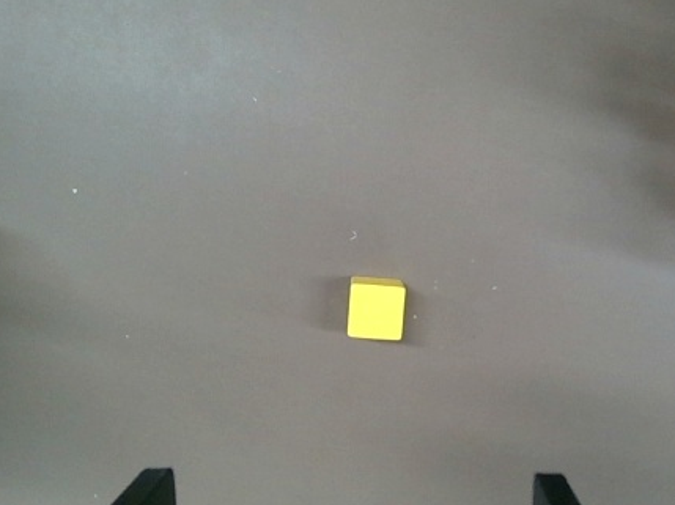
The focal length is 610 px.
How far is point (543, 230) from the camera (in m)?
0.595
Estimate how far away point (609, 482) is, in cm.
63.5
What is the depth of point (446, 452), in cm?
62.2
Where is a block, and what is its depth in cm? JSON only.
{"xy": [375, 310], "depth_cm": 55.0}
